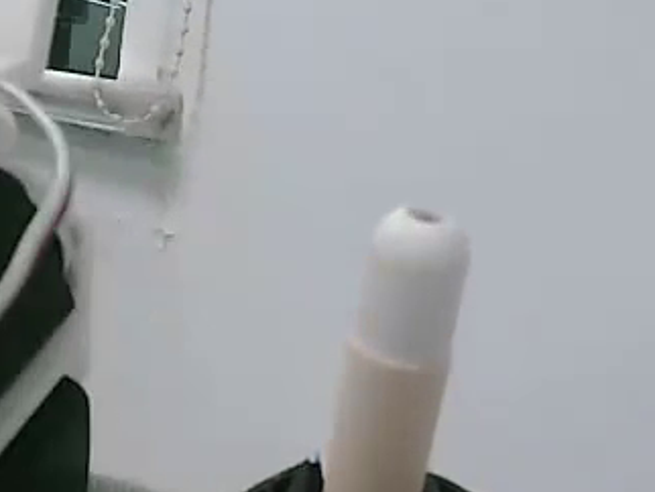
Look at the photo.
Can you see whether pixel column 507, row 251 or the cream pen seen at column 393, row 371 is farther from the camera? Pixel column 507, row 251.
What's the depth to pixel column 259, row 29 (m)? 0.54 m.
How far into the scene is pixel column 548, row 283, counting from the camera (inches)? 17 in.
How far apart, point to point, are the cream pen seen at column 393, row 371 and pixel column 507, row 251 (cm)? 33 cm.
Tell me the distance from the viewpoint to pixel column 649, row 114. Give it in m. 0.39 m.
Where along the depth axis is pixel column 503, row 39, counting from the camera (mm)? 439 mm.
